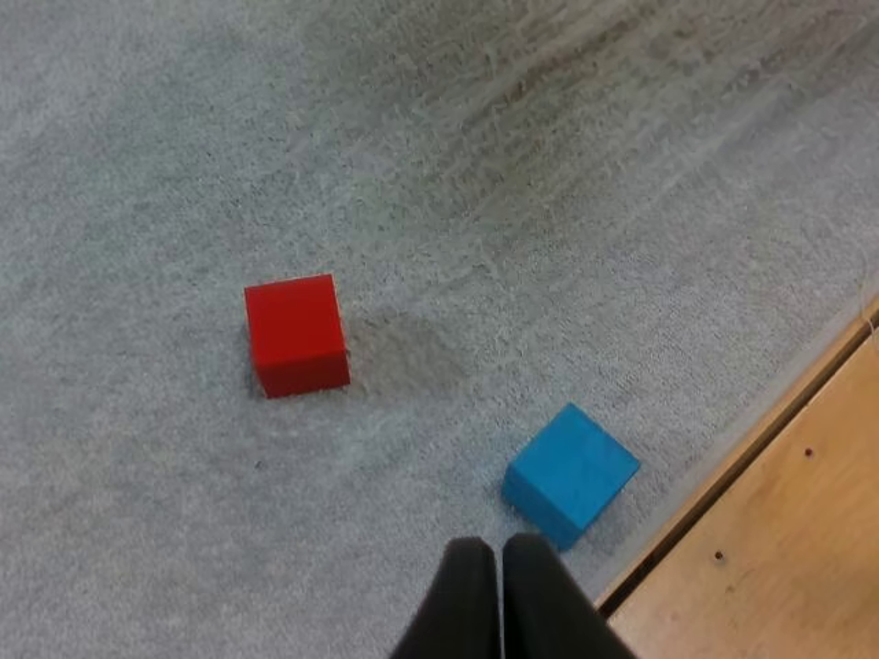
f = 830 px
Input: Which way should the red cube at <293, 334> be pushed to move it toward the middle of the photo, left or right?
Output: Right.
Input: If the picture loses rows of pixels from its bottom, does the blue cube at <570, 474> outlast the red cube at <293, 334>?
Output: No.
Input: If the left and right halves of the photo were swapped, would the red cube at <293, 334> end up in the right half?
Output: Yes.
